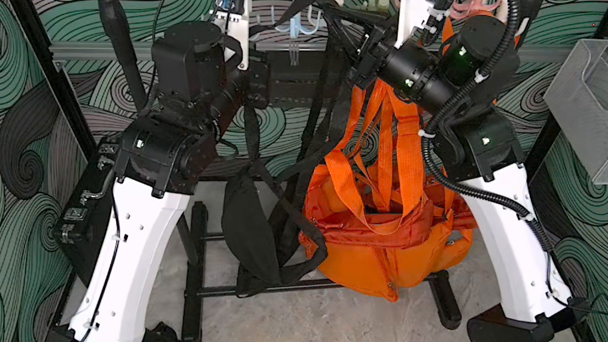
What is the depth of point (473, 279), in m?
1.03
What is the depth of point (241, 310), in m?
0.99
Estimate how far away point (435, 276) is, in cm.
99.7
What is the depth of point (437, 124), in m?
0.50
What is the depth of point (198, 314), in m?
0.95
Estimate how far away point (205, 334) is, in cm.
94.7
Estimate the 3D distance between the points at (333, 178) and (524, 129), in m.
0.69
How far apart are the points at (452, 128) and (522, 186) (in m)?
0.10
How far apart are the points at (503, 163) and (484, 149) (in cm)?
2.6
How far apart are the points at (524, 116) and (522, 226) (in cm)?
76.2
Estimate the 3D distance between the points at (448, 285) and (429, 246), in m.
0.21
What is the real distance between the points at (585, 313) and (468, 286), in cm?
52.2
